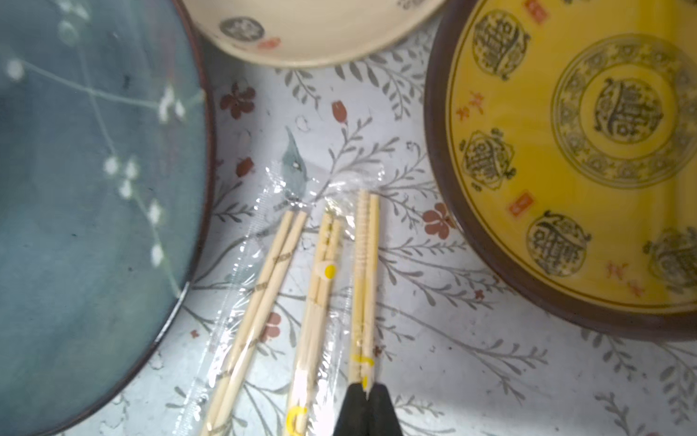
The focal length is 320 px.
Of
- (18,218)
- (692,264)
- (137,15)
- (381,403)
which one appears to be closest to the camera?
(381,403)

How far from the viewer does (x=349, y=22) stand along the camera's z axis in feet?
0.445

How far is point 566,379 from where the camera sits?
0.119m

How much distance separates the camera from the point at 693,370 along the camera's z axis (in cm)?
11.1

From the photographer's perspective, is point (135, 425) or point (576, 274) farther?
point (135, 425)

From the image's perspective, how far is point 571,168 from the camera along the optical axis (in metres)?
0.118

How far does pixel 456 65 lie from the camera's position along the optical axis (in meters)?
0.121

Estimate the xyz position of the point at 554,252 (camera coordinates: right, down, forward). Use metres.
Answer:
(0.079, 0.012, 0.116)

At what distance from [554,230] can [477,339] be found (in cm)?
5.1

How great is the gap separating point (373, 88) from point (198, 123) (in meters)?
0.072

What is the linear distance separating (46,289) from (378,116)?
17.0 centimetres

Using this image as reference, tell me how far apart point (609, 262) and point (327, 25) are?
0.473 ft

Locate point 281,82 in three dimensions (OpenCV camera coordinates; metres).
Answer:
(-0.030, -0.057, 0.146)

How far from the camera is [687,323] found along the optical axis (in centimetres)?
9.8

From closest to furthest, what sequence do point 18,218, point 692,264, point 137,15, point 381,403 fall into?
1. point 381,403
2. point 692,264
3. point 137,15
4. point 18,218

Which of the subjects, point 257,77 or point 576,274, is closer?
point 576,274

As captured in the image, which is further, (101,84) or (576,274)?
(101,84)

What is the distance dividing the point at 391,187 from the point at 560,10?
92mm

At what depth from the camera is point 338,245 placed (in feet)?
0.449

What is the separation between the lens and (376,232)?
134mm

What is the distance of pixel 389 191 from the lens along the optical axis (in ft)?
0.445

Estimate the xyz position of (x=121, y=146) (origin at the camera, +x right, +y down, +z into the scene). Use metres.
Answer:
(-0.102, -0.030, 0.150)

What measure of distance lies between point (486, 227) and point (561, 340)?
0.176 ft
